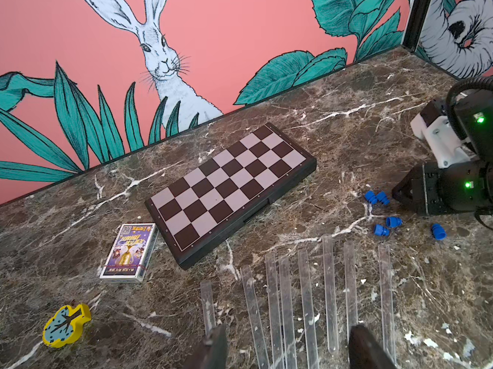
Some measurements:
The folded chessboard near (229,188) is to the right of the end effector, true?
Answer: no
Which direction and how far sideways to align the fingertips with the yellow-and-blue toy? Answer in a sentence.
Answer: Taken left-right from the claw, the yellow-and-blue toy is located 0.299 m left.
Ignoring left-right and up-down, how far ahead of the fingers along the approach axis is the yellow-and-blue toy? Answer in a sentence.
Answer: Along the tool axis, the yellow-and-blue toy sits beyond the tool tip by 0.168 m.
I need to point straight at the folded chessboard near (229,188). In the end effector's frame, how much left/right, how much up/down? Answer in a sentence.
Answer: To center the folded chessboard near (229,188) on the tool axis, the gripper moves 0.094 m left and 0.100 m down.
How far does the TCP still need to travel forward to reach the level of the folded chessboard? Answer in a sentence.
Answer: Depth-wise, along the approach, the folded chessboard lies in front of the fingers by 0.330 m.
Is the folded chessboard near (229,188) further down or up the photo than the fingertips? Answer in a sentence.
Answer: In the photo, the folded chessboard near (229,188) appears further up.
